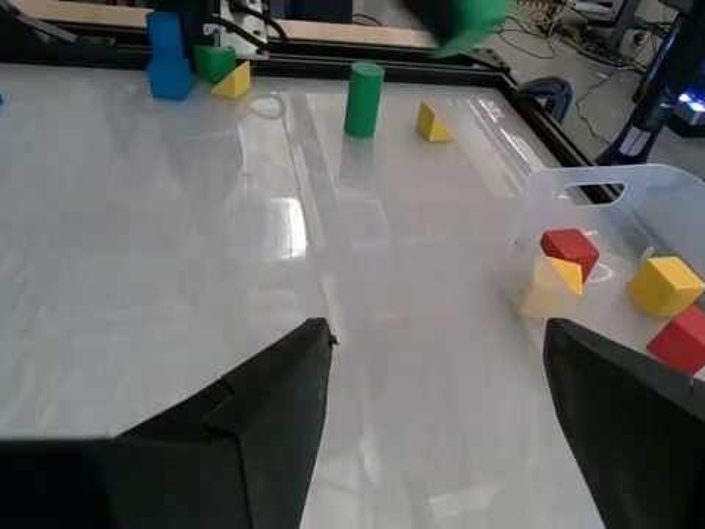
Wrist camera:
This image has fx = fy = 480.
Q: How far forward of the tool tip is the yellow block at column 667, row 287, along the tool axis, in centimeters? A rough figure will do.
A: 20
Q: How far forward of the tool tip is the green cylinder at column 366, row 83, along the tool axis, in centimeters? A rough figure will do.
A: 37
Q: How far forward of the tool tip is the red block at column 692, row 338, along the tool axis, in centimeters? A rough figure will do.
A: 16
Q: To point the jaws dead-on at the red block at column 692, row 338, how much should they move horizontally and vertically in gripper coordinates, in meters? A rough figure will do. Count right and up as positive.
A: 0.18, -0.09
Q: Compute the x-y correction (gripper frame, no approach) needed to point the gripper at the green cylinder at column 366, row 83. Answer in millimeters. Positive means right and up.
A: -30, 58
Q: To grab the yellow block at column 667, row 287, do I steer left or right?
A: right
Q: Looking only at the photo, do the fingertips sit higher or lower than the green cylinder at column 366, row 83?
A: lower
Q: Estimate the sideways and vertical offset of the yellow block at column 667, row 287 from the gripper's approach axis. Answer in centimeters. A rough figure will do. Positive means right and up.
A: 18, -7
